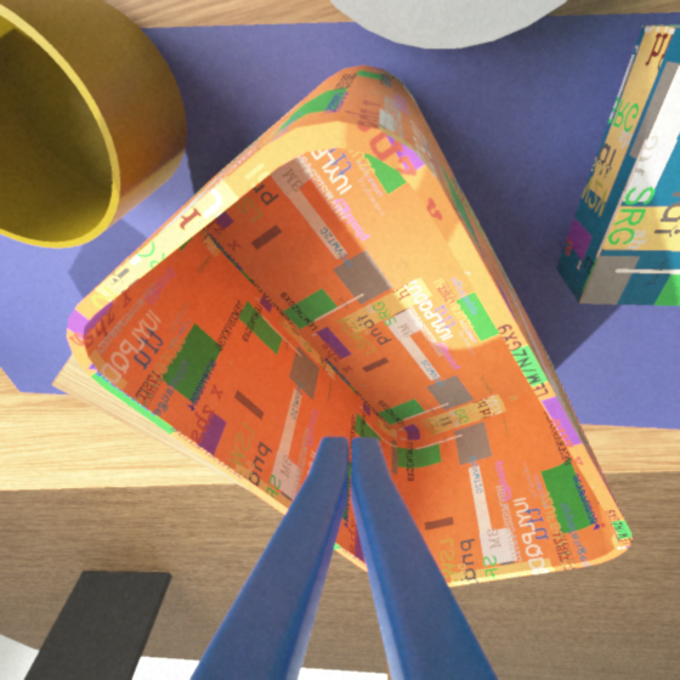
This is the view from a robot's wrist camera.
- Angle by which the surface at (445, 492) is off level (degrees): 90
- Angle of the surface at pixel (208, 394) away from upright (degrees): 0
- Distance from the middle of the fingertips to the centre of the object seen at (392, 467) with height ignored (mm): 45
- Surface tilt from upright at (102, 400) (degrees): 90
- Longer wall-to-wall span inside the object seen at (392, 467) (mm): 220
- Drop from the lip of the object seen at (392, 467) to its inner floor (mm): 108
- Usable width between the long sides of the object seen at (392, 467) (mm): 120
